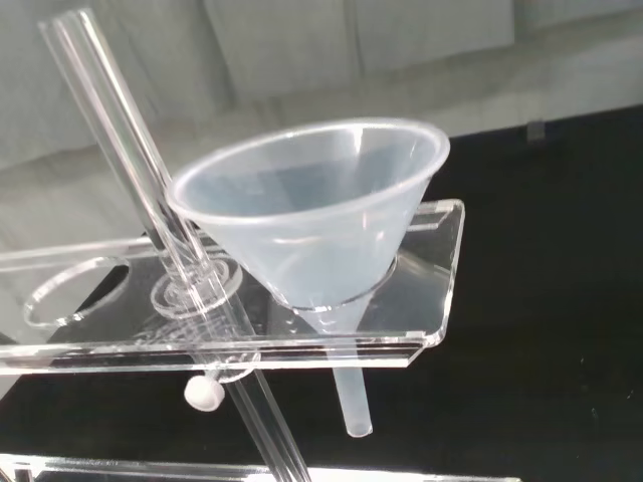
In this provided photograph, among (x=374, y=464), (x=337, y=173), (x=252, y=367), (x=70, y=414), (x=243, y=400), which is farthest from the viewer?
(x=70, y=414)

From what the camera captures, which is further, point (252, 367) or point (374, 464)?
point (374, 464)

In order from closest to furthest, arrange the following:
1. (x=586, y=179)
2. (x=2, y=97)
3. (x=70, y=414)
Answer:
(x=70, y=414) < (x=586, y=179) < (x=2, y=97)

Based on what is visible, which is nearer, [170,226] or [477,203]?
[170,226]

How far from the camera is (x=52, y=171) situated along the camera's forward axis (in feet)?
4.528

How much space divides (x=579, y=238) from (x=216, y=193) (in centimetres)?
37.6

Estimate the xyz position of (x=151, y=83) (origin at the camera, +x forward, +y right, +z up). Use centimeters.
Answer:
(115.9, -32.4, 29.8)

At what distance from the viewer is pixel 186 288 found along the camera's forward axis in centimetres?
22.9

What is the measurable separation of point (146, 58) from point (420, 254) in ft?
3.413

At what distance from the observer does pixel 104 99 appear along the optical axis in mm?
195

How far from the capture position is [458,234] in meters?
0.214

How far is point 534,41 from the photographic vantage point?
1035mm

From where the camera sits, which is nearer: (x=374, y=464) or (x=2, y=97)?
(x=374, y=464)

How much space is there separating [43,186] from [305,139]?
134.8 cm

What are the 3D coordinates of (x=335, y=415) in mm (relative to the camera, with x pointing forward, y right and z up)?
(410, 7, -116)

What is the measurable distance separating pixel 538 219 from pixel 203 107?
2.615ft

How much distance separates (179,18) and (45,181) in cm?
57.2

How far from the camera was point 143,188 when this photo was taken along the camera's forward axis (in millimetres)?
214

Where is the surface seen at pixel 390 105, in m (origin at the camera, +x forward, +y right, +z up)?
(1.136, 0.122, 0.252)

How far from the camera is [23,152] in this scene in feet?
4.328

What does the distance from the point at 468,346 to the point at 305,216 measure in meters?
0.297

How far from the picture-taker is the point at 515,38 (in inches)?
39.65

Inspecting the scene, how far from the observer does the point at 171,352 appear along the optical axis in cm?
20.6
